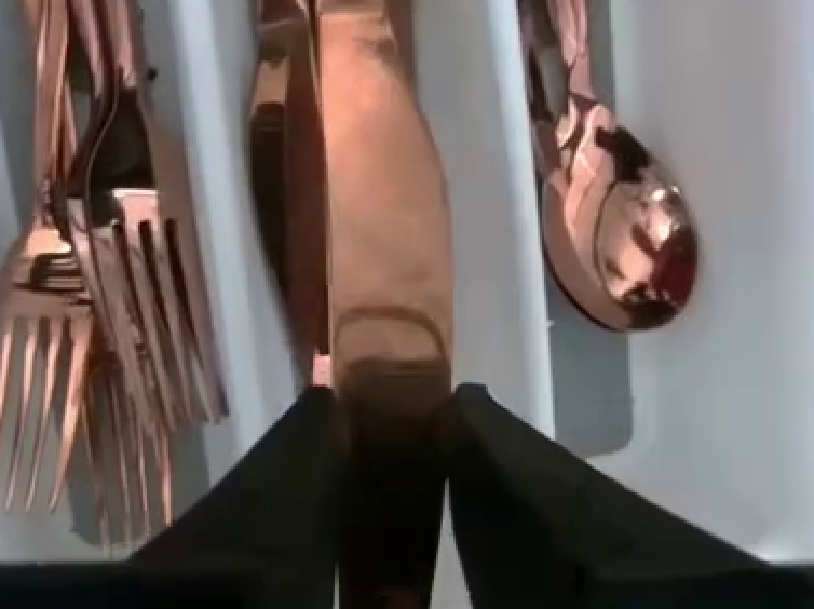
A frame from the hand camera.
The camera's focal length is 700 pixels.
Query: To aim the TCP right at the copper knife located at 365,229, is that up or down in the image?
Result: Up
